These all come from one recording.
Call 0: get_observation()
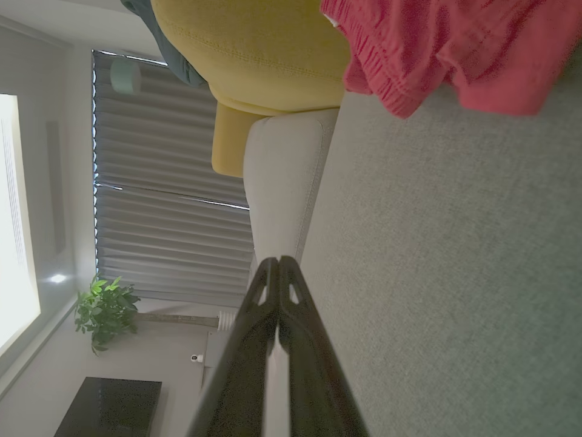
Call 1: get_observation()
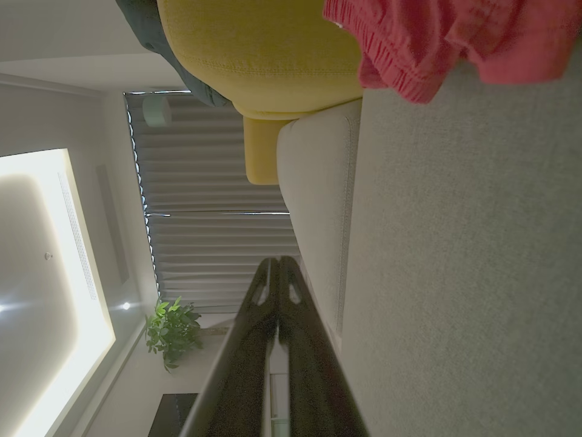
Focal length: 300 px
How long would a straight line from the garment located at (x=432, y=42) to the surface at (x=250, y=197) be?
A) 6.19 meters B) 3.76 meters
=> B)
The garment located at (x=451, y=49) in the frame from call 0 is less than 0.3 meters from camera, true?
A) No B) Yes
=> B)
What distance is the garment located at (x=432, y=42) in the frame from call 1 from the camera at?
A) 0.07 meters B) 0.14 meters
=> B)
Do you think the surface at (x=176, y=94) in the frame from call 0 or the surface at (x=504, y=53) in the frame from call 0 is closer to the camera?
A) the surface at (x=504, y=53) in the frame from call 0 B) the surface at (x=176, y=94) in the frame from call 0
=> A)
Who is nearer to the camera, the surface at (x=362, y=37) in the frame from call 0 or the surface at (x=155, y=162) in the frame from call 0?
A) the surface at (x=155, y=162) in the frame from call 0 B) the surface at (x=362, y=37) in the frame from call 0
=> B)
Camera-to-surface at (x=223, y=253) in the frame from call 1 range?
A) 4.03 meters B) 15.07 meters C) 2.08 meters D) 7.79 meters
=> A)
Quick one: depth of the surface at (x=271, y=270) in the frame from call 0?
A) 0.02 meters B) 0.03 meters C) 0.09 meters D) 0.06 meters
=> C)
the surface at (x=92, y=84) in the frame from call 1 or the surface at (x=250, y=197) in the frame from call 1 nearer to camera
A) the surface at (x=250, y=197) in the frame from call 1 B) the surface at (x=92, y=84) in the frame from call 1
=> B)
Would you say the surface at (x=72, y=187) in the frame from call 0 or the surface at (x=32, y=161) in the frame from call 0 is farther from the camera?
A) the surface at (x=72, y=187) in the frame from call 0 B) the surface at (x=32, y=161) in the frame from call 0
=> A)
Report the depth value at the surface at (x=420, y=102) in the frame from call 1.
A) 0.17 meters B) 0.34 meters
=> A)
